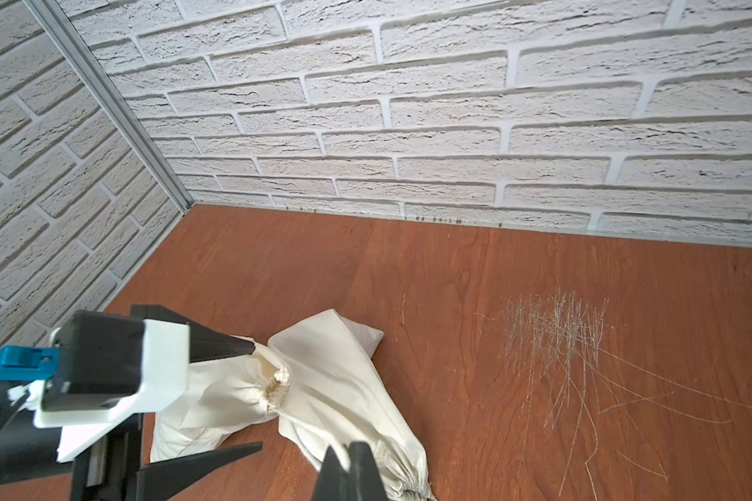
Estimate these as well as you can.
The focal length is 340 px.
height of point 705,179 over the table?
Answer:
8.2 centimetres
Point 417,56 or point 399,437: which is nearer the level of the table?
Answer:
point 399,437
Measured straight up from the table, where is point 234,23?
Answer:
33.6 centimetres
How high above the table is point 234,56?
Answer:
29.5 centimetres
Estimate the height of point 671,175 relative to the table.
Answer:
8.6 centimetres
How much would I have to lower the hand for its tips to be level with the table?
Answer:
33.7 centimetres
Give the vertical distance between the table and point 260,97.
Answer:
23.0 centimetres
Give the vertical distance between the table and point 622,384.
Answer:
0.0 centimetres
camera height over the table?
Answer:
43.9 centimetres
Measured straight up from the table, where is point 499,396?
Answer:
0.0 centimetres
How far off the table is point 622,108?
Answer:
17.5 centimetres
